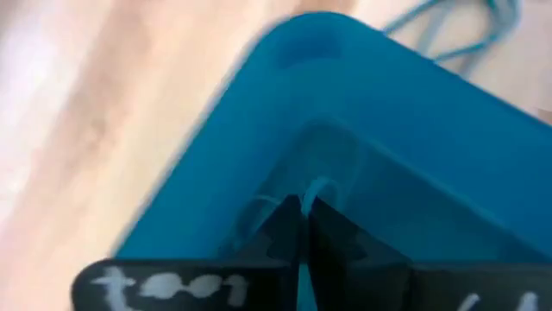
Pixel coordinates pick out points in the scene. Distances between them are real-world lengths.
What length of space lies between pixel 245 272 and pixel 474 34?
14.9cm

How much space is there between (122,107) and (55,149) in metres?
0.048

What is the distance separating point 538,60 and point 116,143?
20.7 cm

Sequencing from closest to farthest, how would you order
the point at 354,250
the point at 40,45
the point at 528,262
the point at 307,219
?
the point at 354,250 → the point at 307,219 → the point at 528,262 → the point at 40,45

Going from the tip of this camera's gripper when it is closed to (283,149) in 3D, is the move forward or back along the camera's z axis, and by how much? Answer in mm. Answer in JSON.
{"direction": "forward", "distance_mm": 20}

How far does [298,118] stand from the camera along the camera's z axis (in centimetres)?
12.2

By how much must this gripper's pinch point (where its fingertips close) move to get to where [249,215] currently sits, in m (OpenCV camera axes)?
(-0.023, 0.008, 0.021)

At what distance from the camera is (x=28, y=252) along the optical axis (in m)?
0.154

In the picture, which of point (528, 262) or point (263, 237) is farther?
point (528, 262)

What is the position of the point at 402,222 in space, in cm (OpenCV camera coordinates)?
(5.4, 2.8, 12.0)

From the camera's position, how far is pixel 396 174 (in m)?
0.122

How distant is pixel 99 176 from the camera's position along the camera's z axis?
0.152 m

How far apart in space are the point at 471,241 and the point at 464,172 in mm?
29

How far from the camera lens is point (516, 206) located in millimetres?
110

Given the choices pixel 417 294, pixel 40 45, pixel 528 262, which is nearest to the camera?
pixel 417 294

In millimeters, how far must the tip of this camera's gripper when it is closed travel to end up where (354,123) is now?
43

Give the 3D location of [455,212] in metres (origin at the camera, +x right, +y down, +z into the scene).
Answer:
(0.075, 0.023, 0.117)

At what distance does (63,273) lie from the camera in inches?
5.85

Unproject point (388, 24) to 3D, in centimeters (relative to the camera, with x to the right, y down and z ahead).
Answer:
(5.3, -6.4, 13.4)

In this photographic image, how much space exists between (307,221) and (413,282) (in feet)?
0.172

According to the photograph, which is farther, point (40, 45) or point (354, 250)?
point (40, 45)

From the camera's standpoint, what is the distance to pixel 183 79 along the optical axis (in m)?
0.150

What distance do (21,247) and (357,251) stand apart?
188 mm

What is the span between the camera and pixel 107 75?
0.520ft

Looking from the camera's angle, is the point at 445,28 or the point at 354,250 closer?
the point at 354,250

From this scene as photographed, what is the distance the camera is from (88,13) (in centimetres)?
16.6

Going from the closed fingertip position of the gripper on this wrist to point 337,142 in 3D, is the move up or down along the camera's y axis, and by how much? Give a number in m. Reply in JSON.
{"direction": "up", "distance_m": 0.026}
